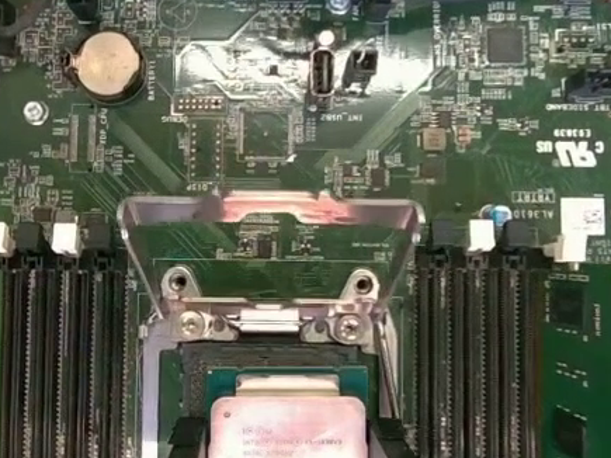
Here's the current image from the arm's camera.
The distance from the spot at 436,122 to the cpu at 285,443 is 10.4 centimetres.
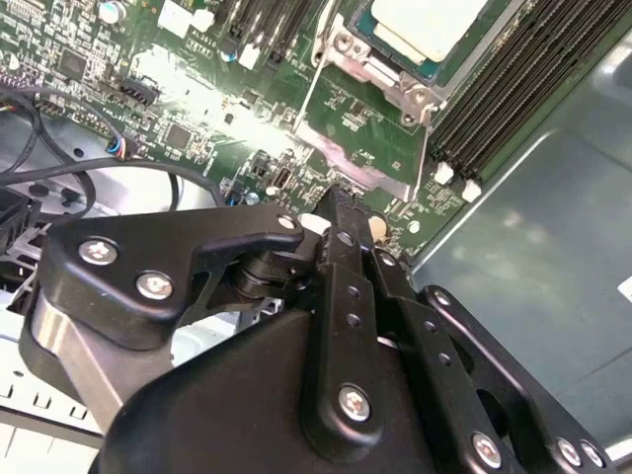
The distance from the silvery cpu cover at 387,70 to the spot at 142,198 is 16.5 centimetres.
